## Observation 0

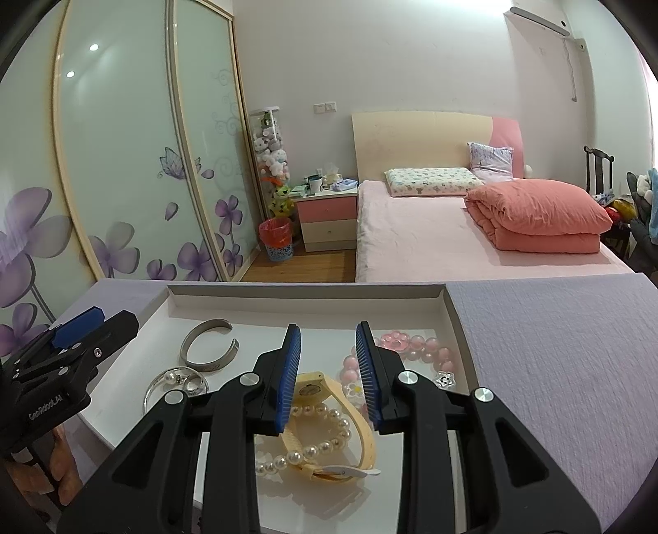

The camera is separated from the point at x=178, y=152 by 1.2 metres.
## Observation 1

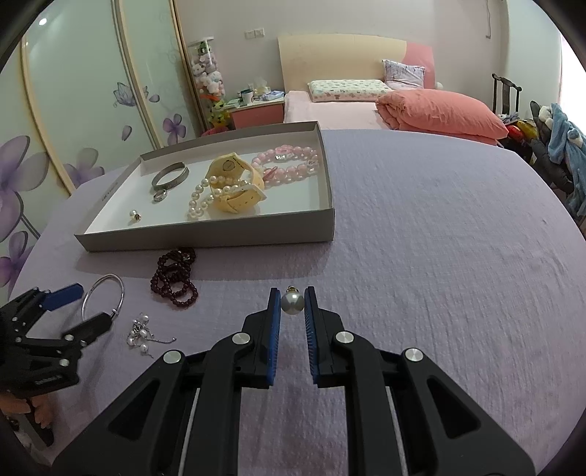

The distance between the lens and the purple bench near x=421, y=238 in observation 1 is 0.2 metres.
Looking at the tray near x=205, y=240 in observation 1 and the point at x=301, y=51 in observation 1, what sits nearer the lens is the tray near x=205, y=240 in observation 1.
